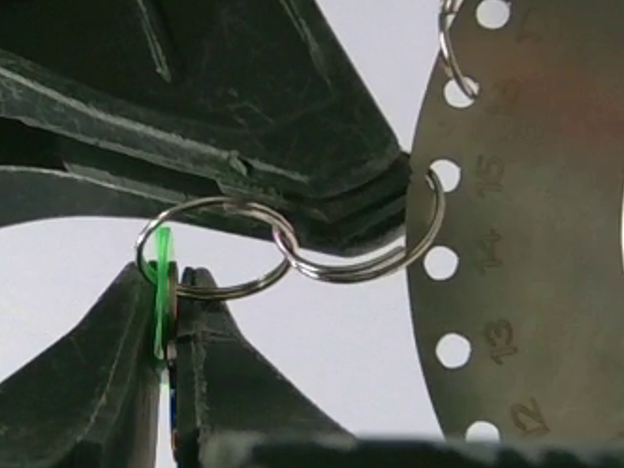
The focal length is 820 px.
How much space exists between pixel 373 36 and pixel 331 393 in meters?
0.371

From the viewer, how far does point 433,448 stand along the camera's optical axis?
0.035 meters

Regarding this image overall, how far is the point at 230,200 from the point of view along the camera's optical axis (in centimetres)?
12.5

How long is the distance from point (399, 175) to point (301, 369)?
0.597 metres

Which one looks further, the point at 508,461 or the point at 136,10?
the point at 136,10

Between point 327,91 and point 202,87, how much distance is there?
0.063 ft

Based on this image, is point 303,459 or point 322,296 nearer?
point 303,459

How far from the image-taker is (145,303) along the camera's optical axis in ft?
0.396

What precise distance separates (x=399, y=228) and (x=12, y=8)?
8.0 centimetres

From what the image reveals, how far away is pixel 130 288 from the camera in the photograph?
12.6 cm

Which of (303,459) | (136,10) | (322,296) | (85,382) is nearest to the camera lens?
(303,459)

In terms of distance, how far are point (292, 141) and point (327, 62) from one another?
0.013 meters

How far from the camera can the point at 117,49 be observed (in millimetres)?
127

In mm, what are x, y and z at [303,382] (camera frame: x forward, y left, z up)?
(694, 10, -123)

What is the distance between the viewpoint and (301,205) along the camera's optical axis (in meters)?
0.116

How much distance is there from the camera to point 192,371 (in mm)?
94

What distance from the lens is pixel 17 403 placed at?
0.081 metres

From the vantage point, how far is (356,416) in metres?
0.684

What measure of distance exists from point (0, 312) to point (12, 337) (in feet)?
0.090

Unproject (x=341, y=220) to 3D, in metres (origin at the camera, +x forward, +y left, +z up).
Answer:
(0.116, -0.004, 0.002)

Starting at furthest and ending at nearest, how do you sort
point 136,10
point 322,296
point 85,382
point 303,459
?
point 322,296
point 136,10
point 85,382
point 303,459

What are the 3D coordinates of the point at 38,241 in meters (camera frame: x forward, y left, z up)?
(0.759, 0.264, -0.007)
